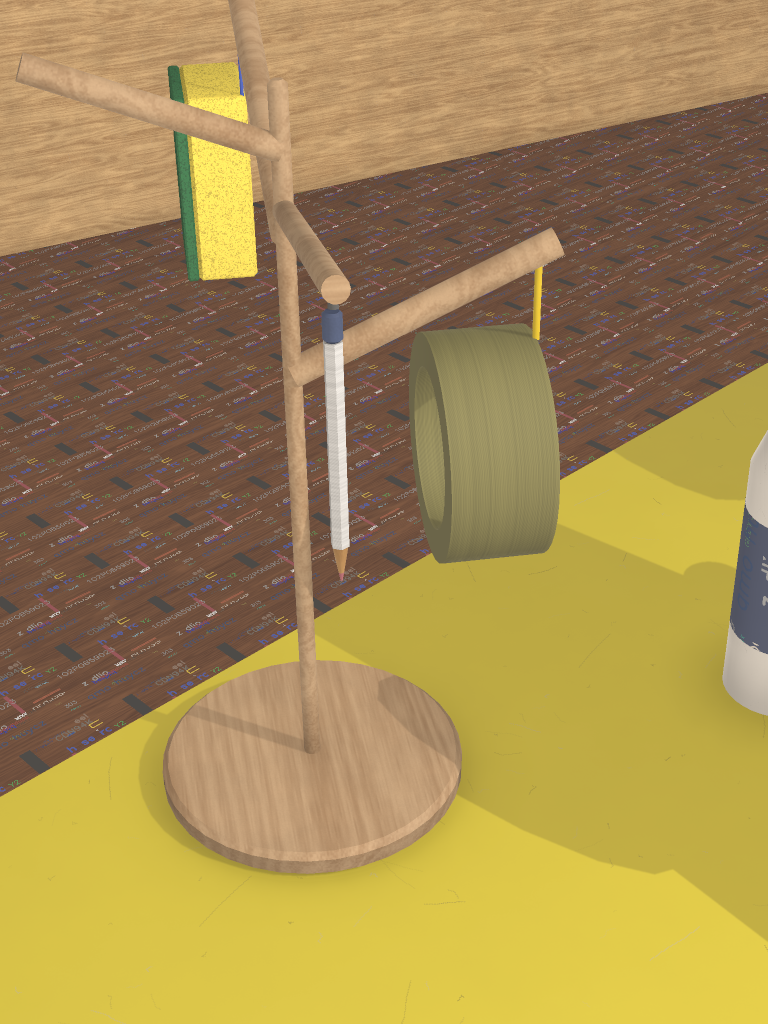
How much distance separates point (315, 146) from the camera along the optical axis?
3.75 metres

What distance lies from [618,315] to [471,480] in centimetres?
257.0

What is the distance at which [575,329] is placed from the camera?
10.201 feet

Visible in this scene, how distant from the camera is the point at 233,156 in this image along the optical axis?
0.80 m

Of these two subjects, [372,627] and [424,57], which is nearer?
[372,627]

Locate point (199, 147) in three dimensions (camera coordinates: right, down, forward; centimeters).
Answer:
(-9.5, -18.8, 79.1)

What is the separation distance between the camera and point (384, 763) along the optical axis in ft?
2.55

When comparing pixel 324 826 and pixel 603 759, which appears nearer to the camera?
pixel 324 826

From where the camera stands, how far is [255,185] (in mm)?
3717

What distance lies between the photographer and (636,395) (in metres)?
2.87

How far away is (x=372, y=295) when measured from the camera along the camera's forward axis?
326.4 cm

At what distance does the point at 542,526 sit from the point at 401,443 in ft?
6.73

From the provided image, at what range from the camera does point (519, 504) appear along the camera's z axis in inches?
26.37

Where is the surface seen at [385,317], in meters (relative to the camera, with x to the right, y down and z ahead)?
(0.001, -0.084, 0.664)

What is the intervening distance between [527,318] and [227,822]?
2501 mm

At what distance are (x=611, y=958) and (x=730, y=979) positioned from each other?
0.05 meters

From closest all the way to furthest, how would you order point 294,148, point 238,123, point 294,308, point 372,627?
point 238,123 < point 294,308 < point 372,627 < point 294,148
